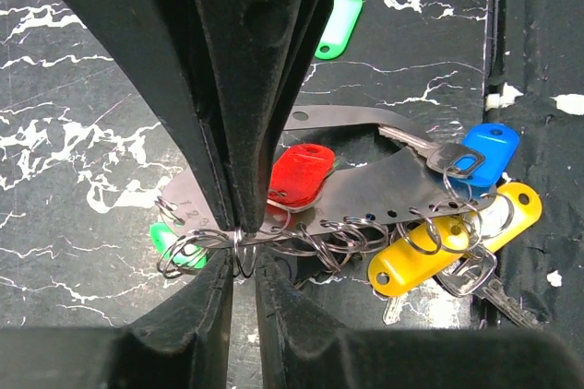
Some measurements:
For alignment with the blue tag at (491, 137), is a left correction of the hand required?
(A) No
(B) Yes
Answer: (A) No
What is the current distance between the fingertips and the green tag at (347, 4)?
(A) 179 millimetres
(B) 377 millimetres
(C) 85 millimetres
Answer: (A) 179 millimetres
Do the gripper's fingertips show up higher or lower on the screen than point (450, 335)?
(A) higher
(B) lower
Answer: (A) higher
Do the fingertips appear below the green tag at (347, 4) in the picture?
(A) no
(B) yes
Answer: (B) yes
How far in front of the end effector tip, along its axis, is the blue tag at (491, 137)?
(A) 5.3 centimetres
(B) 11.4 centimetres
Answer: (A) 5.3 centimetres
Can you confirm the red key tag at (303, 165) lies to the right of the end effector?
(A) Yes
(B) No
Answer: (A) Yes
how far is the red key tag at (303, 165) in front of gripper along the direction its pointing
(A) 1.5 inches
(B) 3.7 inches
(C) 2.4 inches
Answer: (A) 1.5 inches
